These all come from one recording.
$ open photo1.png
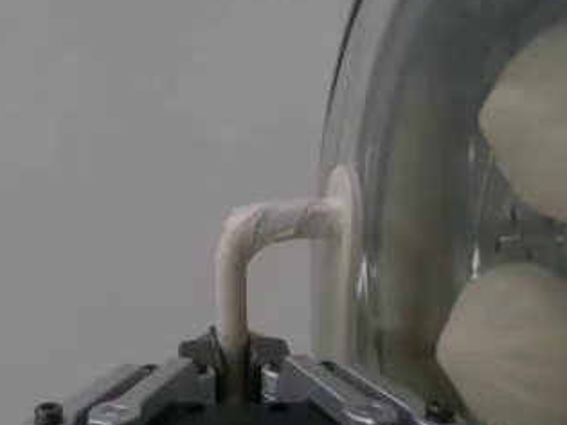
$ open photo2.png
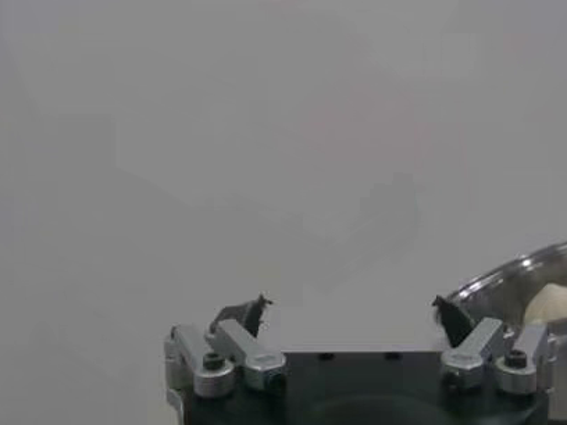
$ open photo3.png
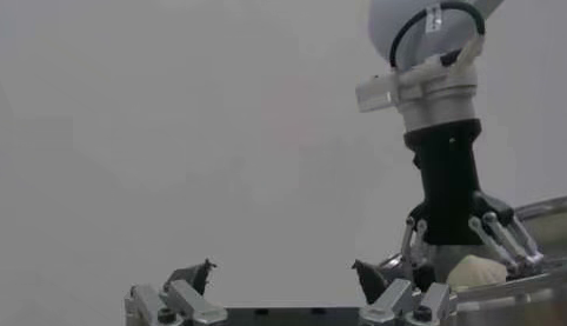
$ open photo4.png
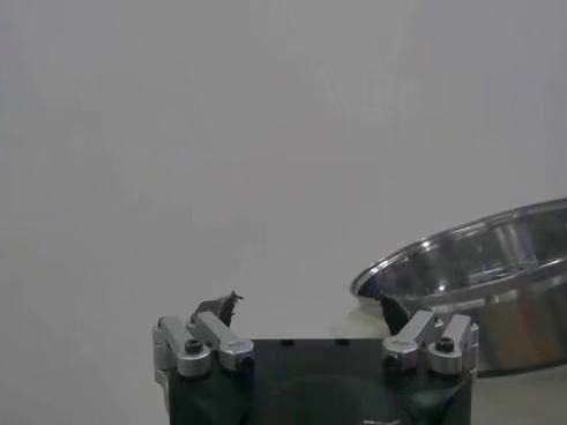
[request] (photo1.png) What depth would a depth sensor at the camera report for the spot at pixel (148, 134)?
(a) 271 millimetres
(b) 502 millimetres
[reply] b
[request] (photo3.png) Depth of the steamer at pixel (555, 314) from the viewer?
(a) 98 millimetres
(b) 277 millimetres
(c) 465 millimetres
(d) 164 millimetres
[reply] b
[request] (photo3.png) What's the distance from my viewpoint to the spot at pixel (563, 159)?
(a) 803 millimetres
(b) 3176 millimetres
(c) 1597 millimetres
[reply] a
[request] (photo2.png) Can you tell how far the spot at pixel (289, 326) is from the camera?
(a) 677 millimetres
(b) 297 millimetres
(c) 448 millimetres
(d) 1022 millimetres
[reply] a
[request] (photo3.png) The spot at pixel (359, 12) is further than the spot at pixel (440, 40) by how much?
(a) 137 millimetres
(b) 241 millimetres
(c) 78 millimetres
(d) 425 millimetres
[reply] d
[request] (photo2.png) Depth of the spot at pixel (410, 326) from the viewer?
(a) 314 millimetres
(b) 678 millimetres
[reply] b
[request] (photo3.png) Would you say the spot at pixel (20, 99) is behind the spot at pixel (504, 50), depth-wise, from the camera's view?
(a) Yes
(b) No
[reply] b
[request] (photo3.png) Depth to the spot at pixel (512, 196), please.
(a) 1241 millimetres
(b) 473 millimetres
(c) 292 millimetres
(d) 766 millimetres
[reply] d
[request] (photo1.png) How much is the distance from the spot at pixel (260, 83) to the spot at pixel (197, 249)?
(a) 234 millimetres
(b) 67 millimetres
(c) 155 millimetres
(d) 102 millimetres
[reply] c
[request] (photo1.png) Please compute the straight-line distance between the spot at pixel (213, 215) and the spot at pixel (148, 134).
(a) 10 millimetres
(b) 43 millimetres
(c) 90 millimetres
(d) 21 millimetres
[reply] c
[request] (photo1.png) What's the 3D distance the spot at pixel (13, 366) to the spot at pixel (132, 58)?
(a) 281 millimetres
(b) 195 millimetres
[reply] a
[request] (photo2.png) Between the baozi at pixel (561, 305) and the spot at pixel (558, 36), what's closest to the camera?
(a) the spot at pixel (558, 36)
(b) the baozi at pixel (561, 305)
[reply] b
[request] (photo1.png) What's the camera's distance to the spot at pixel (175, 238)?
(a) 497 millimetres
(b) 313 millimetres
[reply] a
